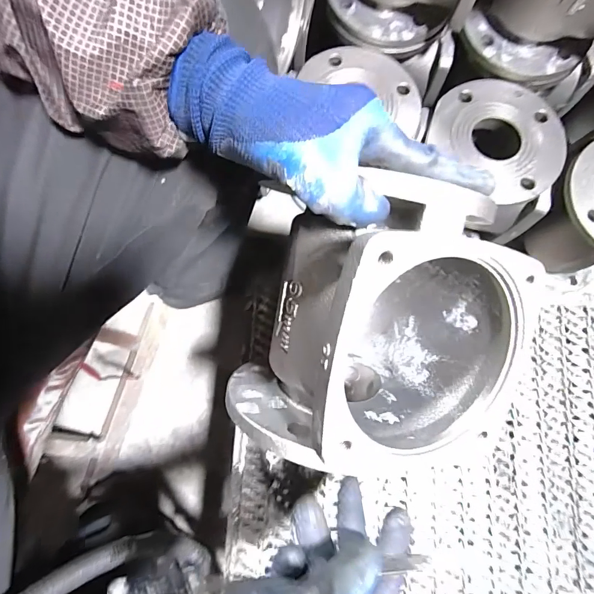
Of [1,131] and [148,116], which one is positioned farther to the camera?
[1,131]

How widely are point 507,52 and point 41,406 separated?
70.5 cm

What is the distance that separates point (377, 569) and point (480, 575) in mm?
225

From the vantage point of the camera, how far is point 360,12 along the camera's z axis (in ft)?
1.679

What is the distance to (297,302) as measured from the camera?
0.885 feet

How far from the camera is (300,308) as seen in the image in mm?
267

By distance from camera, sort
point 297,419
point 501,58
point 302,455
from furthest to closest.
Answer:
point 501,58, point 297,419, point 302,455

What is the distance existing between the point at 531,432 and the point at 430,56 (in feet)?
1.761

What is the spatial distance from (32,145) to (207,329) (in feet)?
1.357

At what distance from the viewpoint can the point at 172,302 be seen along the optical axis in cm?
61.0

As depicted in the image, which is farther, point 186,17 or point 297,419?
point 297,419

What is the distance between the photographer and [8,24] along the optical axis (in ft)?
0.632

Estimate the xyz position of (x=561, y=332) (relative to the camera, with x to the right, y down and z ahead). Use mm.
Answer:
(310, 41, 436)

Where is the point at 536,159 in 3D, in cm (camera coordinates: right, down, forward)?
(31.1, -17.9, 48.4)

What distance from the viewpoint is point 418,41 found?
513 mm

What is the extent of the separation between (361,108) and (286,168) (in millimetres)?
55

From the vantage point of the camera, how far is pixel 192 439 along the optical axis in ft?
2.025

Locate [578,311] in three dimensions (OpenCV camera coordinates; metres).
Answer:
(0.329, 0.017, 0.437)

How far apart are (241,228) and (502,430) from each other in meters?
0.383

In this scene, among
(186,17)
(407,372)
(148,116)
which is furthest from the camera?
(407,372)

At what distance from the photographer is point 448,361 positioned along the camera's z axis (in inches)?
11.93

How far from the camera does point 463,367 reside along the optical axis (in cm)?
29.4

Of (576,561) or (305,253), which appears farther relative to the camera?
(576,561)
